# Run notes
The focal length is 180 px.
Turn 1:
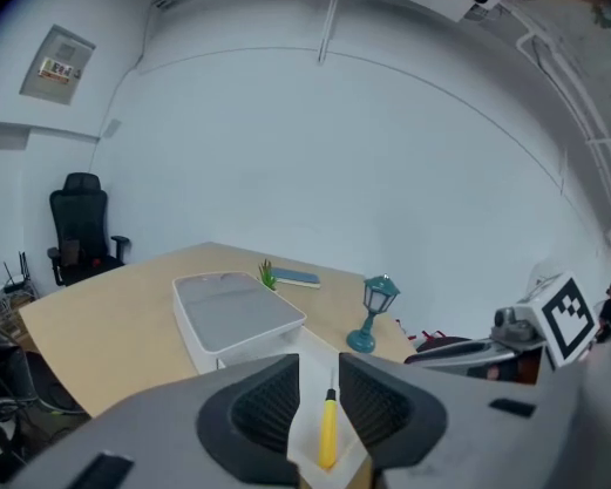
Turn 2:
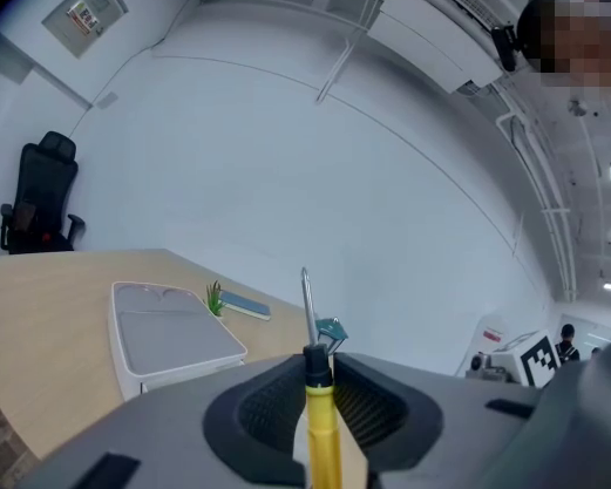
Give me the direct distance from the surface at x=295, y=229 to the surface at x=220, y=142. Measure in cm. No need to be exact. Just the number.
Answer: 71
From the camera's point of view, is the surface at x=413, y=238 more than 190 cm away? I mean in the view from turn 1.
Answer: No
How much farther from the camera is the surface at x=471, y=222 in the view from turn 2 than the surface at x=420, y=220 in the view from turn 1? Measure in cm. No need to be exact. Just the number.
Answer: 22
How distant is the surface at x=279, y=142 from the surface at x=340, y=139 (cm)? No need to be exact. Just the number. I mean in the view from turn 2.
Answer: 38
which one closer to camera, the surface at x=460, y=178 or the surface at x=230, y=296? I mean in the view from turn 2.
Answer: surface at x=230, y=296
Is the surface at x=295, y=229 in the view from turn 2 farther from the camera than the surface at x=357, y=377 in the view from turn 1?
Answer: Yes
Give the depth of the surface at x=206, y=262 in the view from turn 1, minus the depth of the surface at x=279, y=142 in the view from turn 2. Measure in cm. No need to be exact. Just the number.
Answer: -29
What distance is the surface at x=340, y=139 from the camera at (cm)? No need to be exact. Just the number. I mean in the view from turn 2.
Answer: 105
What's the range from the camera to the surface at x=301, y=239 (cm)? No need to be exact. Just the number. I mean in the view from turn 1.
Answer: 103
